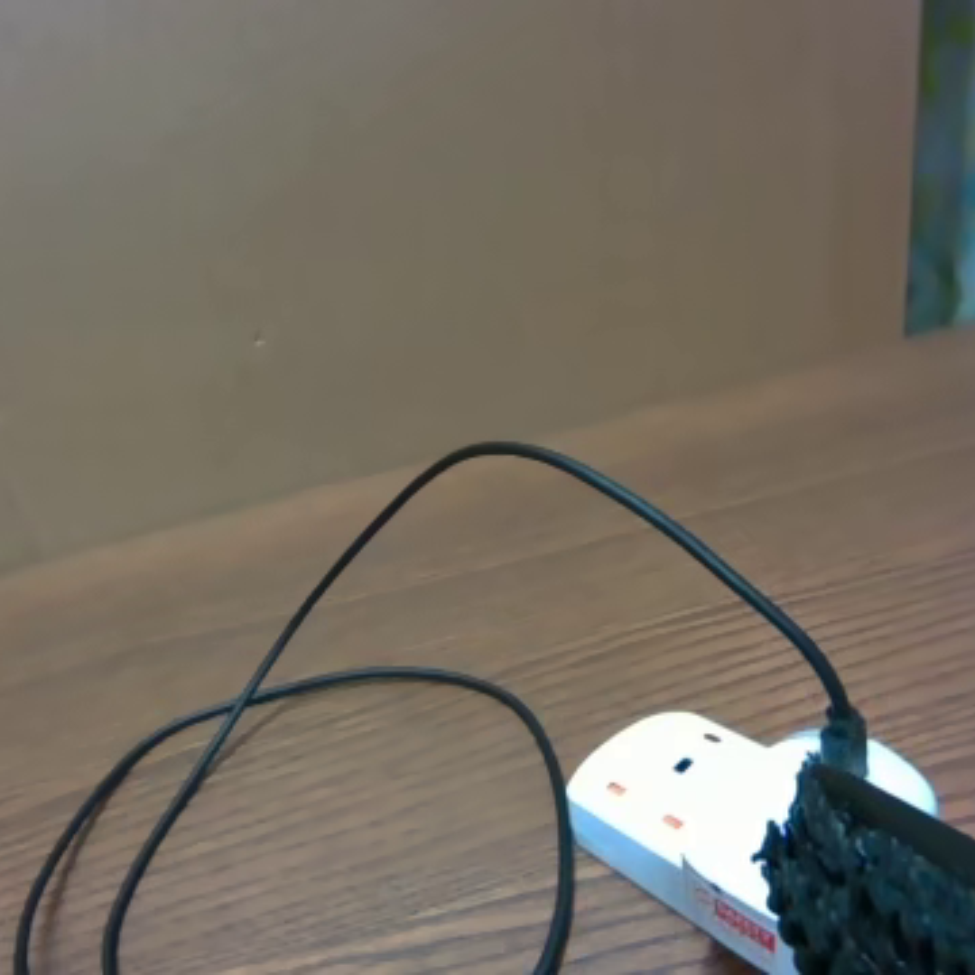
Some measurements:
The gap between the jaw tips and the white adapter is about 233 millimetres.
